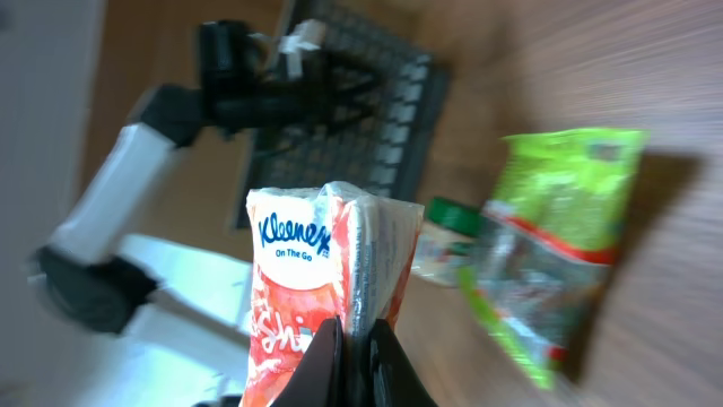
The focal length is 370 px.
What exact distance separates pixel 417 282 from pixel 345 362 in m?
0.454

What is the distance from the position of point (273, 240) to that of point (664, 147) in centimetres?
25.4

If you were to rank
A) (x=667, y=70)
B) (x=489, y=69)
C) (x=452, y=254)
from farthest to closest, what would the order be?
(x=489, y=69) > (x=452, y=254) > (x=667, y=70)

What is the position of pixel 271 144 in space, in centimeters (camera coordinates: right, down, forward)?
(-13.2, -8.9, 56.2)

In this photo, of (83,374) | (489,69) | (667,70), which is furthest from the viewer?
(83,374)

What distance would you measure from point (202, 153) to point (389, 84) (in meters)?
0.505

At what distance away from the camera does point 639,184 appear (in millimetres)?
240

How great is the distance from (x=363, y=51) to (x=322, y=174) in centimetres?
20.8

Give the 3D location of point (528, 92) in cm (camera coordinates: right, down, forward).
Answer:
(18.1, -11.7, 38.7)

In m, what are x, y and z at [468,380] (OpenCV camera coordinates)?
(0.108, 0.174, 0.356)

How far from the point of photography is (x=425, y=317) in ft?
1.552

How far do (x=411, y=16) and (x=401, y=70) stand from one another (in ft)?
1.293

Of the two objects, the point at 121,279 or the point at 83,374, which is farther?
the point at 83,374

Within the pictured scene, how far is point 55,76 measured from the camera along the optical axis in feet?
4.225

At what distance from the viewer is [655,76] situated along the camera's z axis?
25.0 cm

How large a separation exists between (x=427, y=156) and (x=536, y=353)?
1.305 ft

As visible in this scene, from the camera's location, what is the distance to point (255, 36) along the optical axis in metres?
0.459

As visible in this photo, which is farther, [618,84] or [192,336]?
[192,336]

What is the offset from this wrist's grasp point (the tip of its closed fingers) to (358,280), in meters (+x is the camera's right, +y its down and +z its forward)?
(0.000, -0.016, -0.006)

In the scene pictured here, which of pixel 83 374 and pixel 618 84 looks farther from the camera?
pixel 83 374

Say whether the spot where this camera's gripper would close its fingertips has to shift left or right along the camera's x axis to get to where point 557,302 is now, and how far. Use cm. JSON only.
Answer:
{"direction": "right", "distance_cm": 13.8}

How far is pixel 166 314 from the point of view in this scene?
1.473 ft

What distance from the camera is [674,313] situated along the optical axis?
0.200 metres

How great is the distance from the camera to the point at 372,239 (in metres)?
0.092

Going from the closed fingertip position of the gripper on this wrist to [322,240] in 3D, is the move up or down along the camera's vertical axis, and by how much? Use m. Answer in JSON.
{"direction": "up", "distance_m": 0.024}

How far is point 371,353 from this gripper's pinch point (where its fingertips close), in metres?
0.014

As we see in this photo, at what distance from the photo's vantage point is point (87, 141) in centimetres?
87.8
